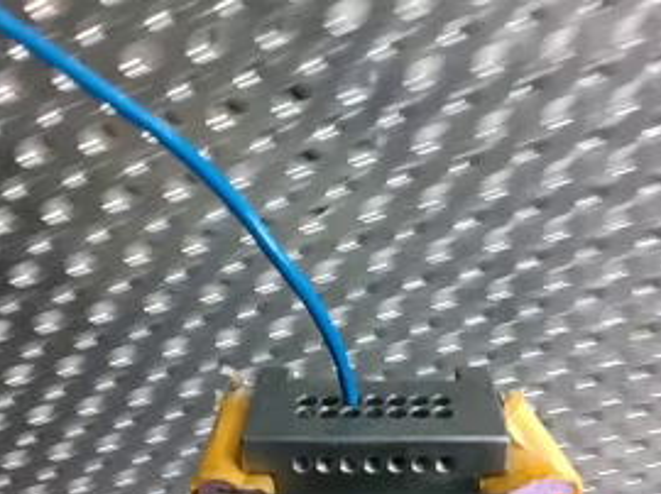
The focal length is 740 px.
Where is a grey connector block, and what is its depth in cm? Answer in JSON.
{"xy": [419, 441], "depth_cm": 11.1}
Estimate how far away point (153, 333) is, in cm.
26.8
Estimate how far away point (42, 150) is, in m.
0.228
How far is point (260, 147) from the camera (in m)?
0.230
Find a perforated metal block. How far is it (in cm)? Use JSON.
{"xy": [556, 179], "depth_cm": 24.1}
